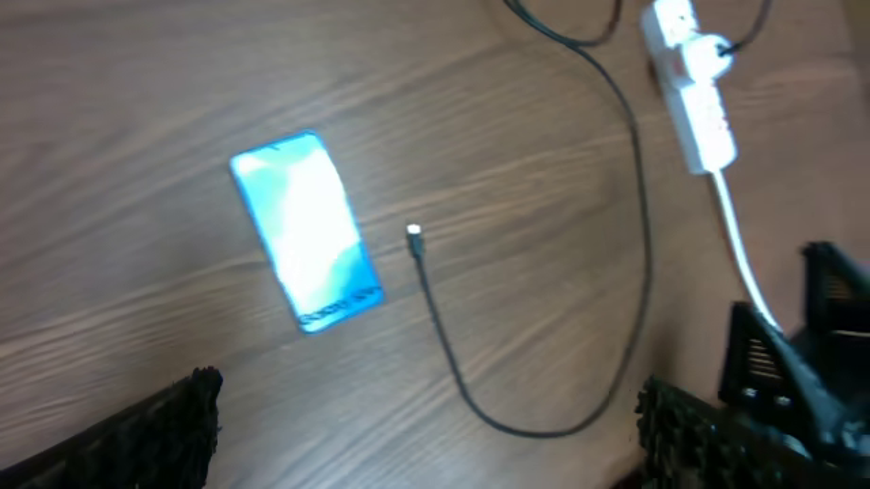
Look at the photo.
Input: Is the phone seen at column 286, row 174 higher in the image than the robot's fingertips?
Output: Yes.
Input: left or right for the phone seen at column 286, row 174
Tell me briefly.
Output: Left.
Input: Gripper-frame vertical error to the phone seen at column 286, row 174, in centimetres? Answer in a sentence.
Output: Move 3.5 cm down.
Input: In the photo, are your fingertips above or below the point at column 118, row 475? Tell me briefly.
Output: In the photo, the fingertips are above the point at column 118, row 475.
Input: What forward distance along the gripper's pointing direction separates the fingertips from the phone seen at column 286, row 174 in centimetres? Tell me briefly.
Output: Looks like 28.0 cm.
